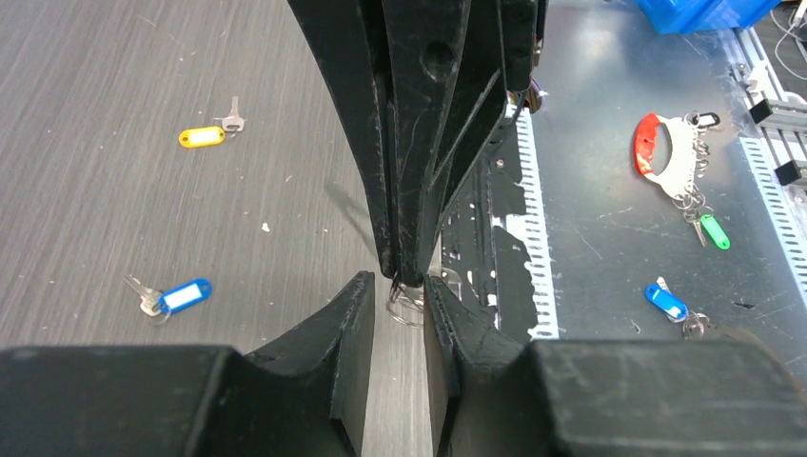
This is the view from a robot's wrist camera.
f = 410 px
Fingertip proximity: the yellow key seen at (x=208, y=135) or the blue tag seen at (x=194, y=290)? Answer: the blue tag
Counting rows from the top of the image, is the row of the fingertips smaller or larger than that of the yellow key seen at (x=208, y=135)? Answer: larger
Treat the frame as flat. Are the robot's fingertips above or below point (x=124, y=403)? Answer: above
